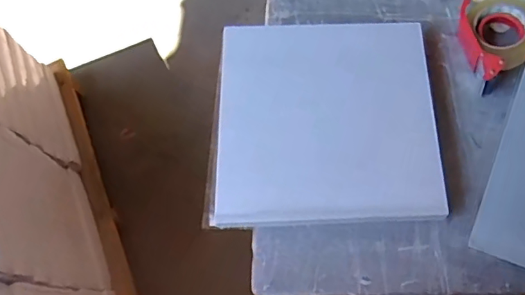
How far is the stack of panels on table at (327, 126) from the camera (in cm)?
68.7
